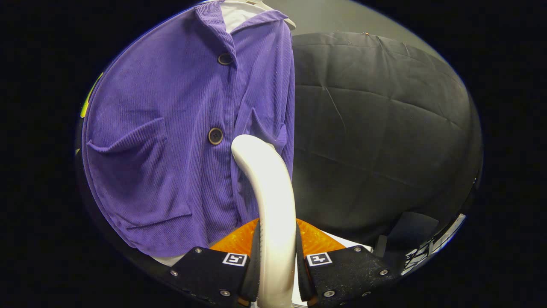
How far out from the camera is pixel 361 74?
16.87 inches

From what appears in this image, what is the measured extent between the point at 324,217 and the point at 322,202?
94 mm

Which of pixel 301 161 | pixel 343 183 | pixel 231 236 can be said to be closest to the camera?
pixel 231 236

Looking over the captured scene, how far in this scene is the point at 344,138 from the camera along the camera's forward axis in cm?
52.7

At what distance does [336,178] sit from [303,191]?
0.181 meters

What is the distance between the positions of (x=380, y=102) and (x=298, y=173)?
0.538m

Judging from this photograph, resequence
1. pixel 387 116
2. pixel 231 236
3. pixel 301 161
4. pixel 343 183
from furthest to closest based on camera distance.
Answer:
pixel 301 161 > pixel 343 183 > pixel 387 116 > pixel 231 236

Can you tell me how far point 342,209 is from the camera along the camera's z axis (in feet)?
1.820

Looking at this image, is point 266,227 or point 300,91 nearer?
point 266,227

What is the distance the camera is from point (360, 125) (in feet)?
1.577

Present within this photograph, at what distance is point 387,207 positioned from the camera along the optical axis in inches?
16.94

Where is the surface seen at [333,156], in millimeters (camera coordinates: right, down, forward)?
(241, -16, 562)

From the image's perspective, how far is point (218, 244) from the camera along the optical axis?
8.0 centimetres

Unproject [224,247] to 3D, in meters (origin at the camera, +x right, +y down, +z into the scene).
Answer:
(-0.039, 0.074, 0.079)

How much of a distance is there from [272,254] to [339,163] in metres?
0.537

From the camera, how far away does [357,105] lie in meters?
0.472

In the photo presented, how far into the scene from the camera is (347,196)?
539mm

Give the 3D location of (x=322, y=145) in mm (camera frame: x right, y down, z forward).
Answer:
(196, -70, 587)

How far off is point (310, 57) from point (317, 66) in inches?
3.70

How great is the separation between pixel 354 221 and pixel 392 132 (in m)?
0.478

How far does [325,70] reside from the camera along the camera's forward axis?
0.522 m

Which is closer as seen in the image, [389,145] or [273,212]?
[273,212]

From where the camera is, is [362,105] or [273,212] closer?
[273,212]
